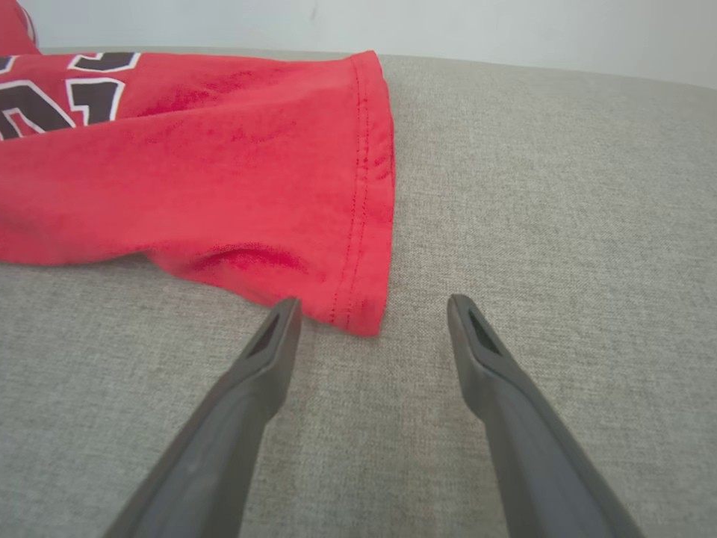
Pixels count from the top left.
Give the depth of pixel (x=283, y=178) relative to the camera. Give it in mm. approximately 174 mm
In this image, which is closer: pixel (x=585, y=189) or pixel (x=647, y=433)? pixel (x=647, y=433)
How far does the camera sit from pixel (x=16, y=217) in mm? approximately 153 mm
